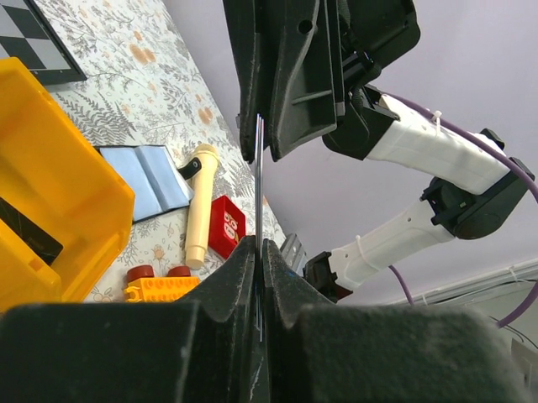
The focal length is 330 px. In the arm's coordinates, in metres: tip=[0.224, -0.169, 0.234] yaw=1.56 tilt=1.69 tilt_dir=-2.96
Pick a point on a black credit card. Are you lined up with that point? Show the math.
Black credit card: at (45, 247)
Where the gripper would land if lowered straight down: left of the image
Offset right in the image ~ -0.020 m (measured parallel to the ground, though from here the point appears right of the landing spot)
Offset up in the image ~ 0.094 m
Image right, in the arm's axes = (cos(yaw), sin(yaw)) = (cos(1.56), sin(1.56)) = (0.011, 1.000)
Image up, in the arm's axes = (-sin(yaw), cos(yaw)) = (-1.000, 0.011)
Move = offset right * image right + offset up * image up = -0.020 * (0.011, 1.000) + 0.094 * (-1.000, 0.011) = (-0.094, -0.019) m
Target = tip + move = (0.224, -0.169) + (-0.094, -0.019) = (0.130, -0.188) m
Length of the move = sqrt((-0.094)**2 + (-0.019)**2) = 0.096 m
Lined up (within 0.02 m)? 0.096 >= 0.02, so no
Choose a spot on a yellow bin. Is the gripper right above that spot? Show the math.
Yellow bin: at (56, 180)
Where the gripper would land if lowered straight down: left of the image
Offset right in the image ~ -0.053 m (measured parallel to the ground, though from here the point appears right of the landing spot)
Offset up in the image ~ 0.141 m
Image right, in the arm's axes = (cos(yaw), sin(yaw)) = (cos(1.56), sin(1.56)) = (0.011, 1.000)
Image up, in the arm's axes = (-sin(yaw), cos(yaw)) = (-1.000, 0.011)
Move = offset right * image right + offset up * image up = -0.053 * (0.011, 1.000) + 0.141 * (-1.000, 0.011) = (-0.142, -0.051) m
Target = tip + move = (0.224, -0.169) + (-0.142, -0.051) = (0.082, -0.220) m
Length of the move = sqrt((-0.142)**2 + (-0.051)**2) = 0.151 m
Lined up (within 0.02 m)? 0.151 >= 0.02, so no
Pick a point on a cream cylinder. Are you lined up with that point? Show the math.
Cream cylinder: at (197, 238)
Where the gripper would land if lowered straight down: left of the image
Offset right in the image ~ 0.130 m
Offset up in the image ~ 0.229 m
Image right, in the arm's axes = (cos(yaw), sin(yaw)) = (cos(1.56), sin(1.56)) = (0.011, 1.000)
Image up, in the arm's axes = (-sin(yaw), cos(yaw)) = (-1.000, 0.011)
Move = offset right * image right + offset up * image up = 0.130 * (0.011, 1.000) + 0.229 * (-1.000, 0.011) = (-0.228, 0.133) m
Target = tip + move = (0.224, -0.169) + (-0.228, 0.133) = (-0.004, -0.036) m
Length of the move = sqrt((-0.228)**2 + 0.133**2) = 0.264 m
Lined up (within 0.02 m)? 0.264 >= 0.02, so no
